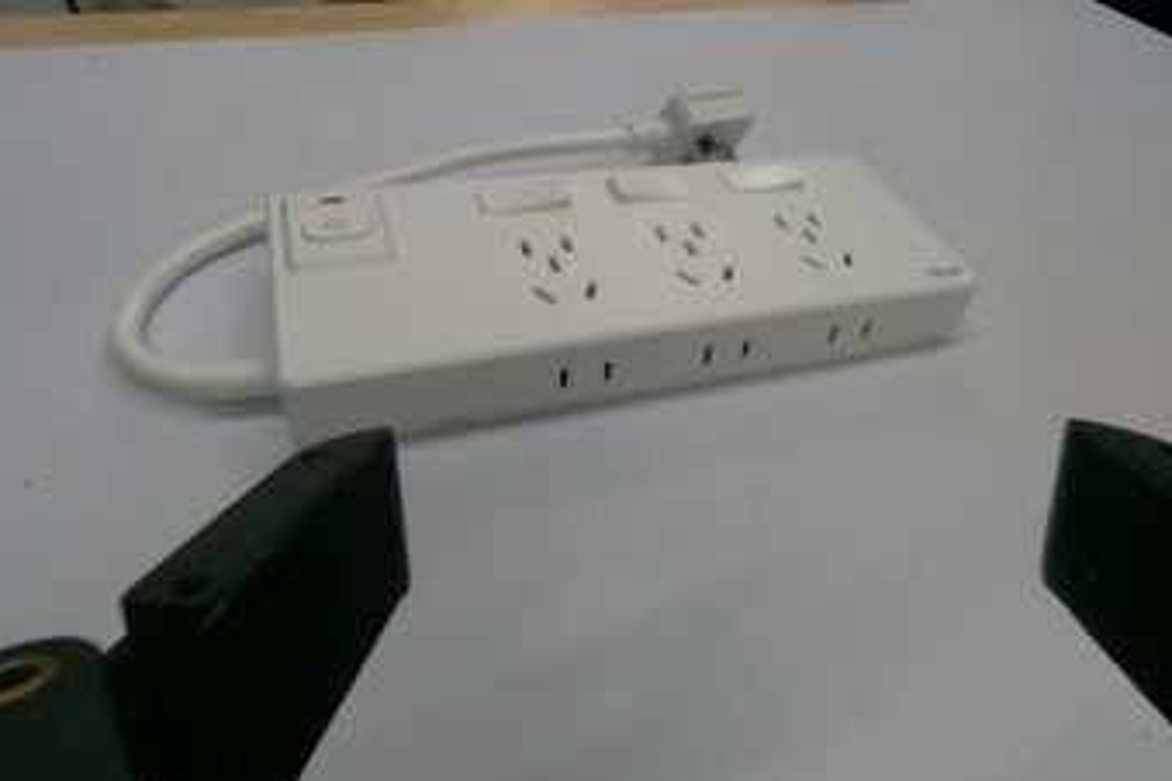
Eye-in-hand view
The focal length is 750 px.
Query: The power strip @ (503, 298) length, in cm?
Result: 21 cm
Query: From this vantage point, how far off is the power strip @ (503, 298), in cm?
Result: 21 cm
